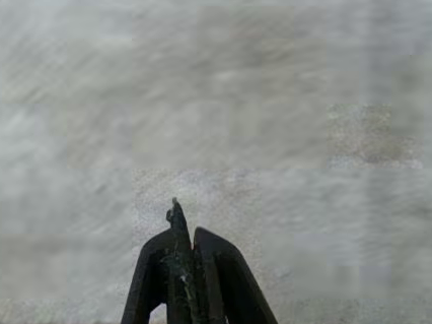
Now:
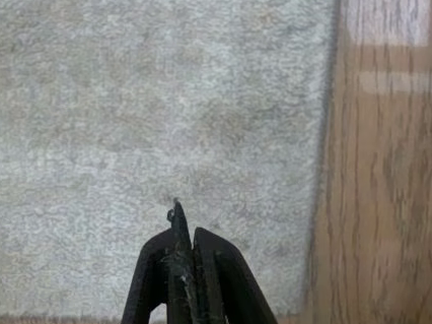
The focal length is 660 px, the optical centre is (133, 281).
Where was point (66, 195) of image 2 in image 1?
[314, 206]
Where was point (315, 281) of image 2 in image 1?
out of view
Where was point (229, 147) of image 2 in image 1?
out of view
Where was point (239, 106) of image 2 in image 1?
out of view
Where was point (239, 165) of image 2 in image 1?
out of view
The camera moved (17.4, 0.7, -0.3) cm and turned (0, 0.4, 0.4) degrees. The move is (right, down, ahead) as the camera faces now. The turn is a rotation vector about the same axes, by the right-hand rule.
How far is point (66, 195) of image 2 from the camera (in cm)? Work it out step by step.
Same point in image 1: (314, 206)
Lens distortion: small
Without the rotation = (314, 206) rotated by (0, -0.4, -0.4) degrees = (309, 205)
Disparity in x = 309 − 66 = 243 px
Pixels from centre = 309 − 133 = 176 px
Depth = (focal length × move right − pixels from centre × move ahead) / disparity = (660 × 17.4 − 176 × (-0.3)) / 243 = (11484 − (-52.8)) / 243 = 11536.8 / 243 = 47.5 cm
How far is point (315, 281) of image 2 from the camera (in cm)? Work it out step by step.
Same point in image 1: out of view, so can't triangulate
Depth by eye ≈ 50.9 cm
